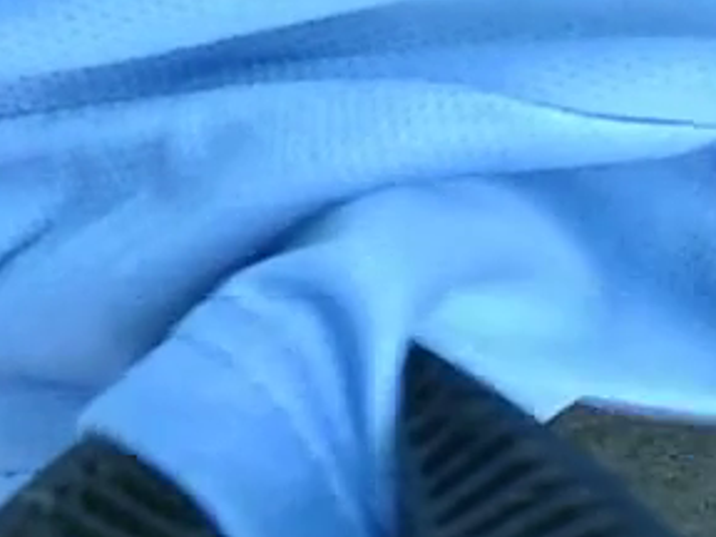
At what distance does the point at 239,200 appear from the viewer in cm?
12.2

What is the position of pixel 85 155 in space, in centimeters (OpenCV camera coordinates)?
(-3.1, -1.3, 12.6)

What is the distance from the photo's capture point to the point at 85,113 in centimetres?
12.5

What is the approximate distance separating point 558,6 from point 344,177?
0.031m

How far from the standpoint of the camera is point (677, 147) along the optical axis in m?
0.125

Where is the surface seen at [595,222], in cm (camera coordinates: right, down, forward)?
(2.7, -0.5, 13.0)

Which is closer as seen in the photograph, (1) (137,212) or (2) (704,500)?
(1) (137,212)

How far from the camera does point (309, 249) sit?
11.9cm

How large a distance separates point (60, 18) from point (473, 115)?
0.045m

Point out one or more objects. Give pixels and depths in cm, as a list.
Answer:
- blue shirt (401, 55): 12.4 cm

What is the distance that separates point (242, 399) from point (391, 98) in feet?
0.116

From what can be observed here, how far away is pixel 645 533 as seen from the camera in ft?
0.314

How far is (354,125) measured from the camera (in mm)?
120

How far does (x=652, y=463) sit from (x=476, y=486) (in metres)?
0.078

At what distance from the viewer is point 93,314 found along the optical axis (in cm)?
12.8

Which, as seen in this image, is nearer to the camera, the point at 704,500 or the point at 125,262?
the point at 125,262

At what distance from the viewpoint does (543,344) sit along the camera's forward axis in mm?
130
